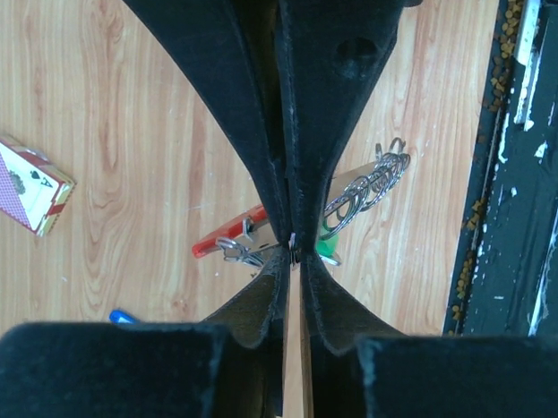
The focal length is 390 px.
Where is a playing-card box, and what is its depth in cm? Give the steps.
Pixel: (19, 181)
Opposite edges: (2, 210), (41, 153)
Size in the image = √((41 − 2)² + (210 − 153)²) = 69 px
True size ≈ 7.1 cm
Depth = focal length × true size / size in the image = 390 × 7.1 / 69 = 40.1 cm
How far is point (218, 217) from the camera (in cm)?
39.8
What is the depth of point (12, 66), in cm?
39.8
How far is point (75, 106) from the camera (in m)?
0.397
